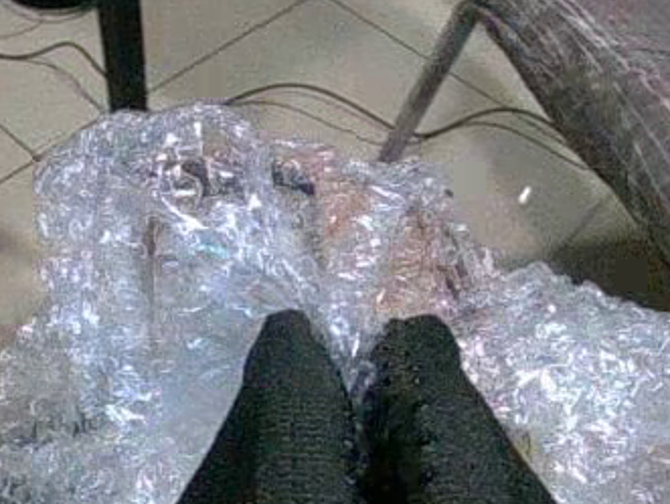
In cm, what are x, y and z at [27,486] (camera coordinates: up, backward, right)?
(-3.5, -11.9, -4.6)

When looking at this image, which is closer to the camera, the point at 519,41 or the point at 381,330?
the point at 381,330

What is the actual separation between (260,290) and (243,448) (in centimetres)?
4.4

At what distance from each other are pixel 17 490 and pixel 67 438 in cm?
1.1

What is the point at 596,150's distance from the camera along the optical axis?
0.60 meters

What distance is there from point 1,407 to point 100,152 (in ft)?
0.14

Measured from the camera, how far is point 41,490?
0.388 ft

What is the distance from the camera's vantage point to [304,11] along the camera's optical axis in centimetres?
121.4

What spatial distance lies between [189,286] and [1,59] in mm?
1062

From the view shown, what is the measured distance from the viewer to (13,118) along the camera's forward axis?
1.00 m

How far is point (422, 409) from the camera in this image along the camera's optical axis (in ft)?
0.24

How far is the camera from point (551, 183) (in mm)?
1072

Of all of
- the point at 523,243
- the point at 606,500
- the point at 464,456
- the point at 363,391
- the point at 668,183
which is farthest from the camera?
the point at 523,243

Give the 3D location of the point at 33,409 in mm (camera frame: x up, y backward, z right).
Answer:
(-24, -123, -47)

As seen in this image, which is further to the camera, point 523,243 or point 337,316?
point 523,243

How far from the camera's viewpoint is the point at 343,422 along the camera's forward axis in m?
0.07

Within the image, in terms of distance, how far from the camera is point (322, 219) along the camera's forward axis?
4.54 inches

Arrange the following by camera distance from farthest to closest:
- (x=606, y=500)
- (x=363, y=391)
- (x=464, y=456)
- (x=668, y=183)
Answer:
(x=668, y=183), (x=606, y=500), (x=363, y=391), (x=464, y=456)

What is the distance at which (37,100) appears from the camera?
1023mm

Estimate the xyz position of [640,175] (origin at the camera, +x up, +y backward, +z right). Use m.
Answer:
(0.051, -0.558, 0.203)

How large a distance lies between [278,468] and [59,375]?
0.224 feet

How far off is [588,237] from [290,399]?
1.00 meters

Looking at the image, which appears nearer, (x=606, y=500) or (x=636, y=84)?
(x=606, y=500)
